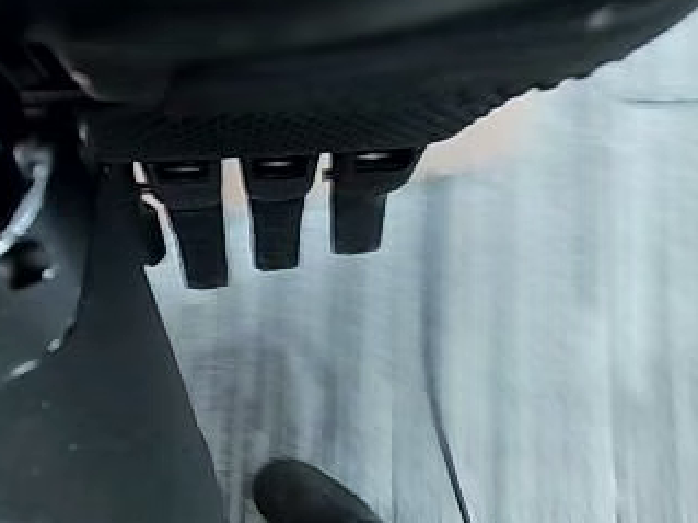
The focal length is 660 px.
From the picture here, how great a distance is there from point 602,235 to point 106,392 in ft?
2.108

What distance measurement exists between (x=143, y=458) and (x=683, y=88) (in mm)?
728

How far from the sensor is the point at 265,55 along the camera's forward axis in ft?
0.171

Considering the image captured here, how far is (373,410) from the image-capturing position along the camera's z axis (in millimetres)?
605

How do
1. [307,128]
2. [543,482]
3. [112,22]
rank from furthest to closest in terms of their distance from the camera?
[543,482] > [307,128] > [112,22]

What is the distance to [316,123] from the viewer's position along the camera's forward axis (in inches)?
2.70

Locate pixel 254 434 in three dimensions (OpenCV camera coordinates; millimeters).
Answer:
(-86, 159, 594)

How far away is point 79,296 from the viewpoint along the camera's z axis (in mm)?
62

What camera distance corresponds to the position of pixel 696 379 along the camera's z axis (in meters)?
0.626

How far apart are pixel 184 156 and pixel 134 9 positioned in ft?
0.091

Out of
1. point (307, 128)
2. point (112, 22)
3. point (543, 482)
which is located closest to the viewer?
point (112, 22)

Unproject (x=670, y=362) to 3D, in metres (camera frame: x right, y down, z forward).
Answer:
(0.269, 0.090, 0.630)

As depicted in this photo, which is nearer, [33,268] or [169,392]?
[33,268]

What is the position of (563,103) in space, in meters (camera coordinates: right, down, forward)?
(0.192, -0.143, 0.696)

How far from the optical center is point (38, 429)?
0.064 m

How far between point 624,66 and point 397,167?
2.174ft

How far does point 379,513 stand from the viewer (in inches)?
22.85

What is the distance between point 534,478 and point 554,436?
40 mm

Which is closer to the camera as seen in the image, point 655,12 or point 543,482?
point 655,12

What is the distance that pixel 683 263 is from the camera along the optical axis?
2.150 feet

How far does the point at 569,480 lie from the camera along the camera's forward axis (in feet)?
1.960

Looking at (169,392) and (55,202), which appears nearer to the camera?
(55,202)

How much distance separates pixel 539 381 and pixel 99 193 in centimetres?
59.7
